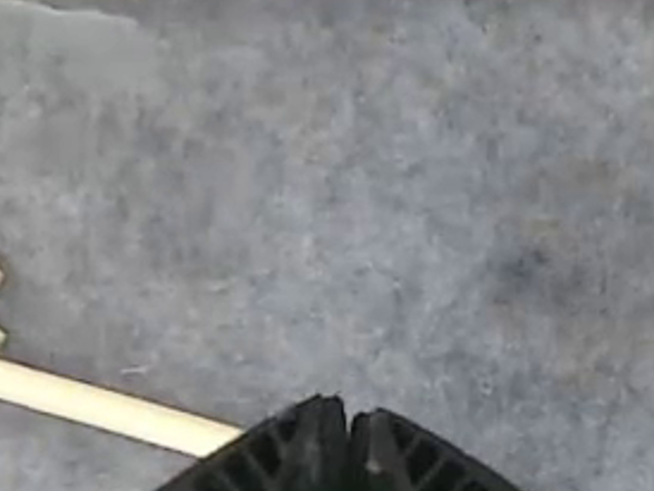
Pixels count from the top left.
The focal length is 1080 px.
What depth would a depth sensor at the camera report for the point at (519,39)? In cm, please. It's about 15.9 centimetres away.
Using depth, how far is the point at (480,82) from the point at (254,489)? In cm, please. Roughly 7.5 centimetres in a straight line.
Give me the range from the camera to the point at (480,82). In cm, please. 16.0 centimetres.
Estimate the distance between the camera and the point at (258,327). In cm, please. Maybe 16.6 centimetres.
